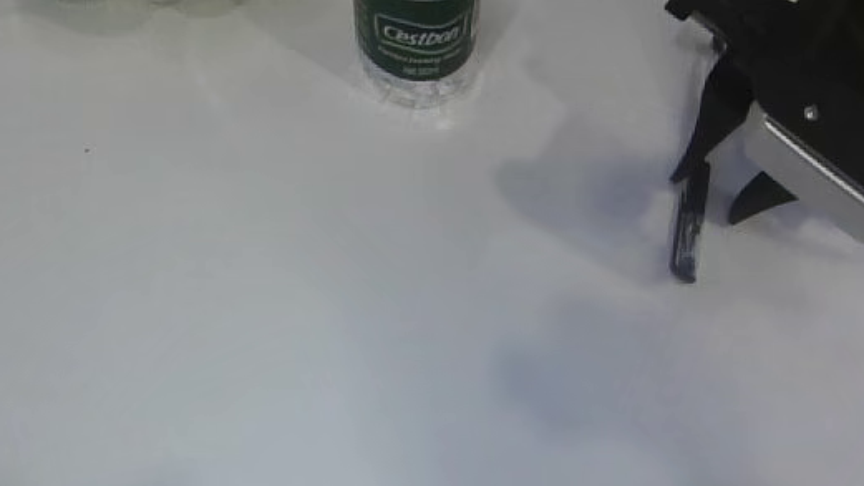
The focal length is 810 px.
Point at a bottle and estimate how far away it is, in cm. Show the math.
Location: (417, 38)
Edge pixels: (360, 52), (471, 52)
Size in pixels = 471 - 360 = 111 px
True size ≈ 5.3 cm
Distance from the camera = focal length × true size / size in pixels = 810 × 5.3 / 111 = 38.7 cm
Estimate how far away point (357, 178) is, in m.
0.406
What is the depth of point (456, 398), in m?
0.376
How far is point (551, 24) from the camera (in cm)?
44.8
